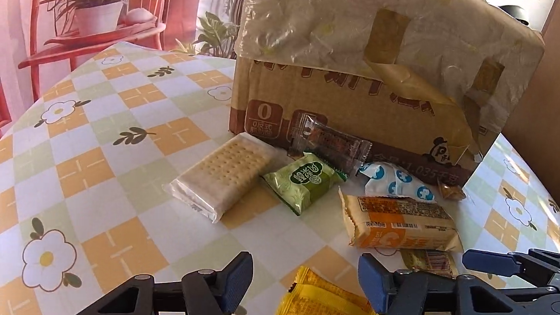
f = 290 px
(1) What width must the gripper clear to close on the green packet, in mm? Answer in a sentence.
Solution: It measures about 40 millimetres.
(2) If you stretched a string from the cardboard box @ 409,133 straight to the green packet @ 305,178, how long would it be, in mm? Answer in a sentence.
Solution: They're about 117 millimetres apart.
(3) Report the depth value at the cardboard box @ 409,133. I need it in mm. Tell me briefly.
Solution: Depth: 276 millimetres.
